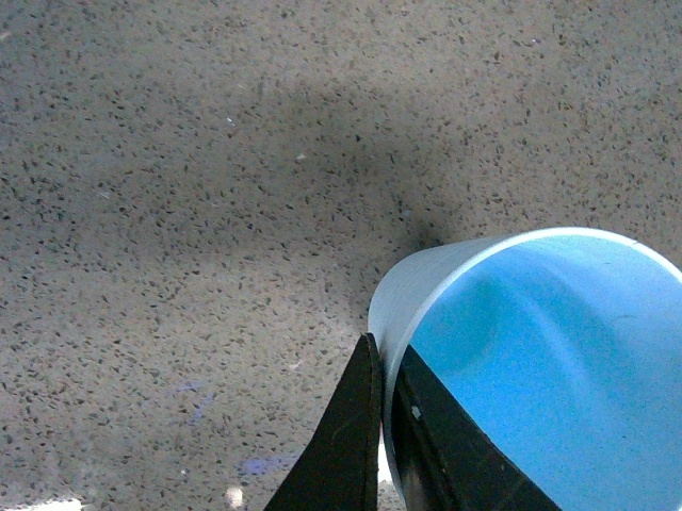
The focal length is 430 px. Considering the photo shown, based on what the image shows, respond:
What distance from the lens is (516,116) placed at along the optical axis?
198 millimetres

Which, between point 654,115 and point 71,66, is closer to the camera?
point 71,66

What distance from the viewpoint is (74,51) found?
0.550ft

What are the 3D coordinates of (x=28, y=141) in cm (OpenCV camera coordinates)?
(-12.2, -4.7, 16.5)

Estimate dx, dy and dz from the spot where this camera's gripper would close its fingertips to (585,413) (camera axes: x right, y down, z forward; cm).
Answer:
(6.3, 2.3, 2.1)

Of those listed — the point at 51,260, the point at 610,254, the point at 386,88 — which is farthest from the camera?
the point at 386,88

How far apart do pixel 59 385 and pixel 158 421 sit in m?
0.041

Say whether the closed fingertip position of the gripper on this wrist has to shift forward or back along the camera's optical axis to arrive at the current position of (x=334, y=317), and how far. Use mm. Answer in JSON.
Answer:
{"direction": "forward", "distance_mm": 83}

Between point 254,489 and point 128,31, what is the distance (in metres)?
0.197

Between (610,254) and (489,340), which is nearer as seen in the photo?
(610,254)

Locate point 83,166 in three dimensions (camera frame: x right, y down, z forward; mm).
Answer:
(-103, -38, 168)

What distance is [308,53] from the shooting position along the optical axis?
183 millimetres

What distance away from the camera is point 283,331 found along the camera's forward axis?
182 millimetres

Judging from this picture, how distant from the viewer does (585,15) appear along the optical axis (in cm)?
20.4

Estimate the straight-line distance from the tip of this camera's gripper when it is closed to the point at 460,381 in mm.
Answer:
87

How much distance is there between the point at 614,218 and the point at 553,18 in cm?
10.1

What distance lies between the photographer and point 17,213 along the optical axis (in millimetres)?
164

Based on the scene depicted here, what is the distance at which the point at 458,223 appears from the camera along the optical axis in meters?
0.194

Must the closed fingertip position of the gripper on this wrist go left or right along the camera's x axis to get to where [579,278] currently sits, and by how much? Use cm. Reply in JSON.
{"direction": "right", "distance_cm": 5.9}

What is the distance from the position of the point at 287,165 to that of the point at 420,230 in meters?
0.065

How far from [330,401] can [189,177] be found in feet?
0.430

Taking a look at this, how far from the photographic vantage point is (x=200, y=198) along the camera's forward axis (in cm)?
17.6

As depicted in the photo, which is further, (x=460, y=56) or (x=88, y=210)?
(x=460, y=56)

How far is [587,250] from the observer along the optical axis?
0.329 ft

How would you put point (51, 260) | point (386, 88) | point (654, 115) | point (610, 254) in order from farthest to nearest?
point (654, 115), point (386, 88), point (51, 260), point (610, 254)

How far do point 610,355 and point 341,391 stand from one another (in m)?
0.086

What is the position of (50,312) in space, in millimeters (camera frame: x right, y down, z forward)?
(-115, 20, 167)
